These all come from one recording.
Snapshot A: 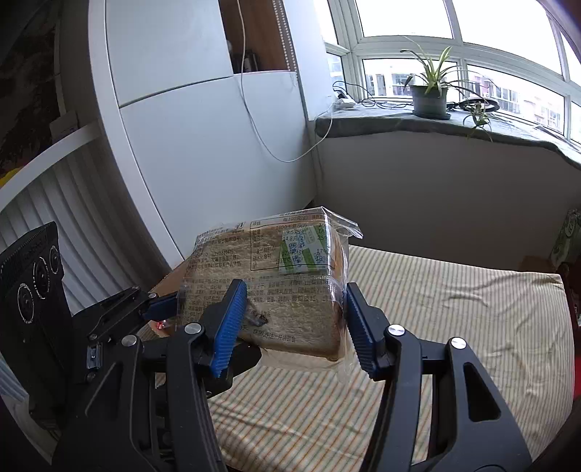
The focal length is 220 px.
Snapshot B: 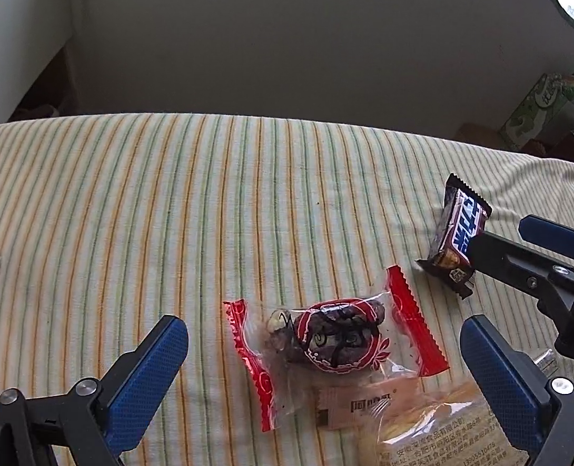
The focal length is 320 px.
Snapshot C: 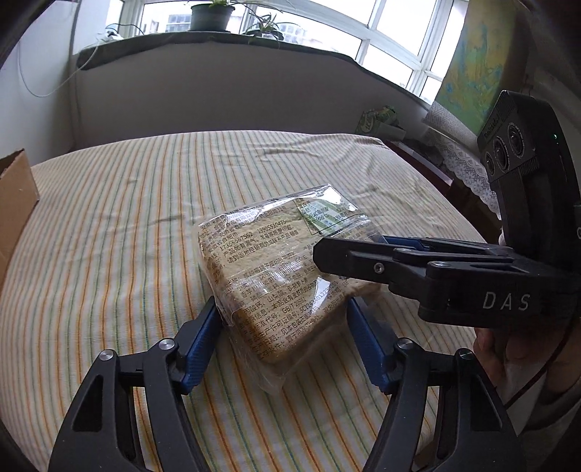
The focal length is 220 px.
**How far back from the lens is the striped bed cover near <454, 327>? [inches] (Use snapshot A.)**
9.6 inches

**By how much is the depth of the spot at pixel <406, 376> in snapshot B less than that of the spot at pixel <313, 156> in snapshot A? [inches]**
28.2 inches

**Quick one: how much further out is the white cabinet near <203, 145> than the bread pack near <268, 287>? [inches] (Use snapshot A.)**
13.4 inches

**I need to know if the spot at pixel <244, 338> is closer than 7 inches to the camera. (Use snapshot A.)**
Yep

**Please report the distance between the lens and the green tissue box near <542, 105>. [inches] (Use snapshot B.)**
23.8 inches

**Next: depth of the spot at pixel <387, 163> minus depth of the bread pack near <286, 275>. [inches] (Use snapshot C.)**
9.5 inches

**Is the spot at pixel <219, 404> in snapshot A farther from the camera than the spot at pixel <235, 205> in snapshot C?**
Yep

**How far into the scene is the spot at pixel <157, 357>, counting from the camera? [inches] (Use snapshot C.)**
2.5 inches

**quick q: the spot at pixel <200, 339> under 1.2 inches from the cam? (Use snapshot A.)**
Nope

